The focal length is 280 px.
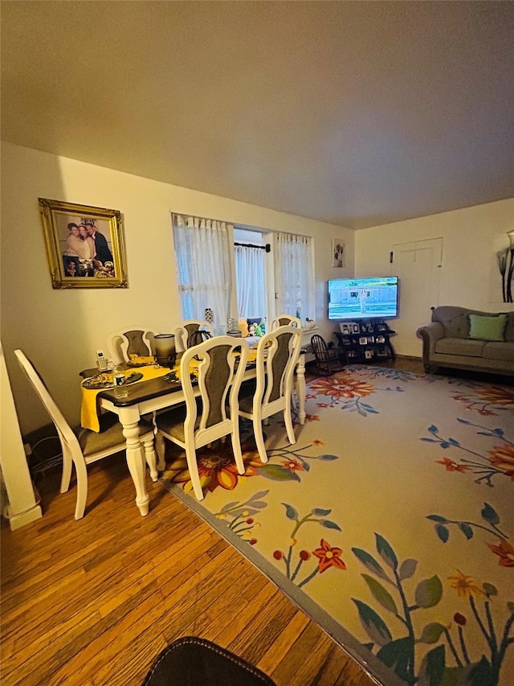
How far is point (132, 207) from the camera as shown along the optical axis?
2.79 m

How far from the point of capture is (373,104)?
1801mm

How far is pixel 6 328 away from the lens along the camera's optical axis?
2188mm

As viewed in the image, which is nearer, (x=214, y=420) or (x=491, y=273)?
(x=214, y=420)

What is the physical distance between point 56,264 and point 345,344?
4191mm

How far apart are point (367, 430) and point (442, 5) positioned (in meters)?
2.65

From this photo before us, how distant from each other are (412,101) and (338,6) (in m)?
0.91

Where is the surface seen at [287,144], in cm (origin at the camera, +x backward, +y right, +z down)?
(-226, 25, -160)

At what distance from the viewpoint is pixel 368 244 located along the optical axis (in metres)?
5.48

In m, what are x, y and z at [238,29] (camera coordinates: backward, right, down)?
(-1.26, -0.08, -1.41)

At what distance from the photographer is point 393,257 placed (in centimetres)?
519

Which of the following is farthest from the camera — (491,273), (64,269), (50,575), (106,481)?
(491,273)

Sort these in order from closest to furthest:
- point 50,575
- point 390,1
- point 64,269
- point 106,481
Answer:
point 390,1 < point 50,575 < point 106,481 < point 64,269

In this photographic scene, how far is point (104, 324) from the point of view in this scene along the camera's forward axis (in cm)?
270

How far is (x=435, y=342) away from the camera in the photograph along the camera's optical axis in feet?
13.4

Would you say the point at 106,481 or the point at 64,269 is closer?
the point at 106,481

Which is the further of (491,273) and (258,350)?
(491,273)

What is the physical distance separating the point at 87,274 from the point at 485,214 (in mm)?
5364

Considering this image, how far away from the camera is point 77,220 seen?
2.48 meters

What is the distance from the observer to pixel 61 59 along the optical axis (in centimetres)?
139

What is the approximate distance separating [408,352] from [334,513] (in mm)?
4391

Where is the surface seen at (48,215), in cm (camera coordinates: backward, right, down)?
(-231, -171, -104)

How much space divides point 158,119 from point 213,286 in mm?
1790
